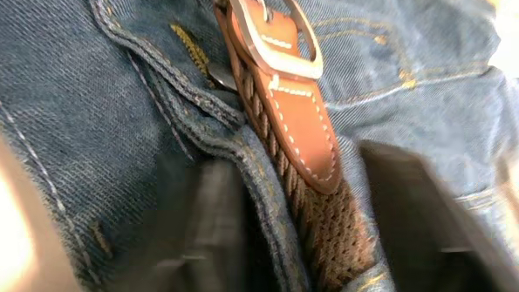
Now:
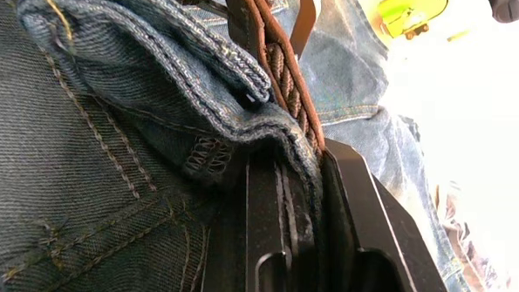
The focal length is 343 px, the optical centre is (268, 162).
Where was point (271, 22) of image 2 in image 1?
moved
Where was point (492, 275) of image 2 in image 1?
out of view
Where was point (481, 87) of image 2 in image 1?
out of view
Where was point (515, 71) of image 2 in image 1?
out of view
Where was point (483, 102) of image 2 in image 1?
out of view
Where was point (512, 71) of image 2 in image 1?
out of view
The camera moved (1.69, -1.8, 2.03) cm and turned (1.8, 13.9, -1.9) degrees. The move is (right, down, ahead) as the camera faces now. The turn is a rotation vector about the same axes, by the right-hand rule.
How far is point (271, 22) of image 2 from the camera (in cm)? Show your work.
Match in image 1: it moved, so can't triangulate
Depth ≈ 7.9 cm
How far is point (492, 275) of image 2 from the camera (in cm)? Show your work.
Match in image 1: out of view, so can't triangulate
Depth ≈ 48.3 cm
